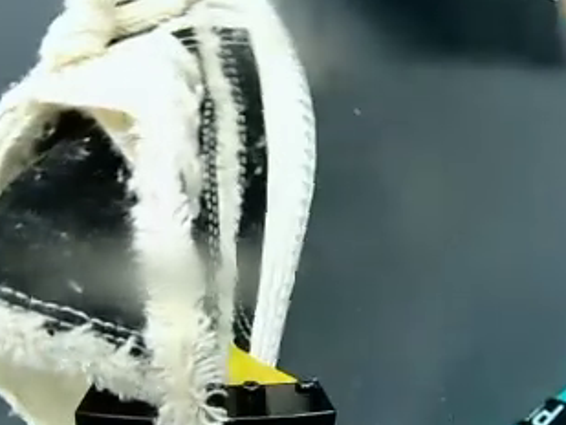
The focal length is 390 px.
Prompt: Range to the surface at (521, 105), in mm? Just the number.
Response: 254

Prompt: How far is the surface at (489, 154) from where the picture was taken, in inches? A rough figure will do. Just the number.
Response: 10

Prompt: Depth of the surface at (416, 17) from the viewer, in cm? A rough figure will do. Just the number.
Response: 23

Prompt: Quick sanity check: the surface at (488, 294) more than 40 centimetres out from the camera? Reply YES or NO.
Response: NO.

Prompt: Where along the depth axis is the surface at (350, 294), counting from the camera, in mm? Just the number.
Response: 217

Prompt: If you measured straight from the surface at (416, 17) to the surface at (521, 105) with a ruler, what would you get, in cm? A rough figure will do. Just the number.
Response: 11

